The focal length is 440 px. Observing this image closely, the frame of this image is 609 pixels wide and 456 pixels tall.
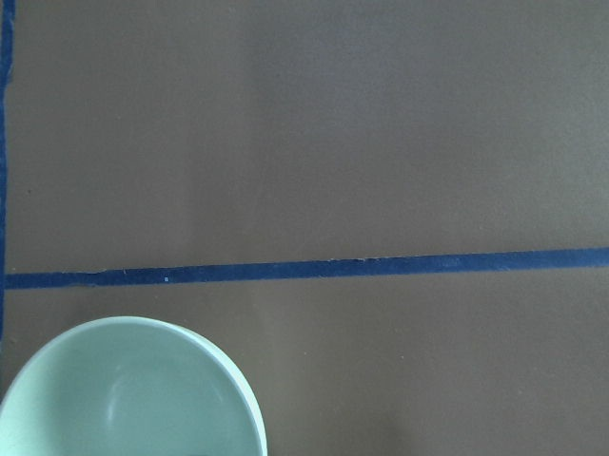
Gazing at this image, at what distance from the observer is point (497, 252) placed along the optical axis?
0.809 ft

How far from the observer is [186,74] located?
27.8 cm

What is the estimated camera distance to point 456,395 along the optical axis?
0.242 metres

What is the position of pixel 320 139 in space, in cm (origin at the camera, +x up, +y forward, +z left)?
(5.3, 26.4, -0.9)

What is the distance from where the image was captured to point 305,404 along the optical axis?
25.1 centimetres

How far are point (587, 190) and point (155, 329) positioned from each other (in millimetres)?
245

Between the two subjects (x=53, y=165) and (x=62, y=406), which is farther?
(x=53, y=165)

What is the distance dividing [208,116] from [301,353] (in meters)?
0.155

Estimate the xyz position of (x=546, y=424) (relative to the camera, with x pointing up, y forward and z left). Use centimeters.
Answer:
(-10.7, 23.6, -13.0)

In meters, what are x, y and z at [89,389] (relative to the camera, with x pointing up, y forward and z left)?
(-0.091, 0.247, 0.121)

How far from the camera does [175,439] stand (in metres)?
0.250

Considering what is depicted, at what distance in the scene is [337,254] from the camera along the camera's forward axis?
0.257m

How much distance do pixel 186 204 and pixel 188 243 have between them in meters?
0.024

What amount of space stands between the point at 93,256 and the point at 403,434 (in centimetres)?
21.2

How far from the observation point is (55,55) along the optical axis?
0.952 ft

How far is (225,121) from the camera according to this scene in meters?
0.272

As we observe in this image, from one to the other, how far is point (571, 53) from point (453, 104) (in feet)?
0.238

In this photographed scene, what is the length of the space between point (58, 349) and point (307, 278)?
13.4 centimetres

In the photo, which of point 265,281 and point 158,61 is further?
point 158,61

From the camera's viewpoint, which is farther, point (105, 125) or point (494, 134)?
point (105, 125)

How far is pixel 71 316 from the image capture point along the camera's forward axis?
0.273m
